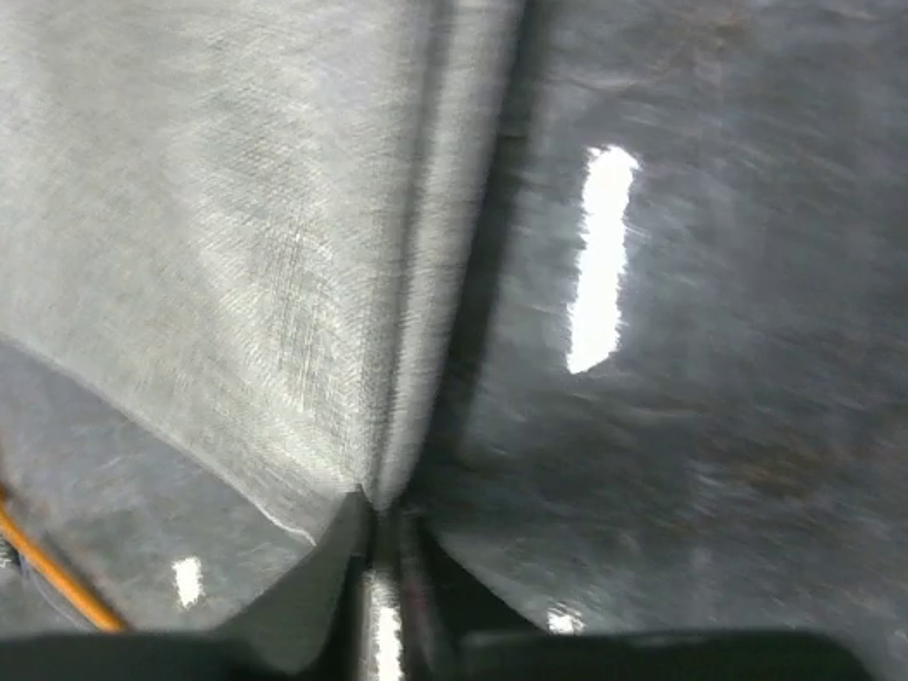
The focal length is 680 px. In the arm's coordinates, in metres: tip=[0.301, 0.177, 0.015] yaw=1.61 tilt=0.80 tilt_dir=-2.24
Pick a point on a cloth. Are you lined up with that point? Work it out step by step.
Cloth: at (207, 201)
Spot straight below the gripper: (398, 499)
Error right in the picture ~ -0.053 m
Error up in the picture ~ 0.063 m
Picture right, in the arm's axes = (cos(yaw), sin(yaw)) = (cos(1.61), sin(1.61)) = (-0.039, 0.999)
Picture up, in the arm's axes = (-sin(yaw), cos(yaw)) = (-0.999, -0.039)
Move = error right * picture right + error up * picture up = -0.053 * (-0.039, 0.999) + 0.063 * (-0.999, -0.039) = (-0.061, -0.055) m
Target = tip + move = (0.301, 0.177) + (-0.061, -0.055) = (0.240, 0.122) m
Length of the move = sqrt((-0.061)**2 + (-0.055)**2) = 0.082 m
Lined up (within 0.02 m)? 0.082 >= 0.02, so no
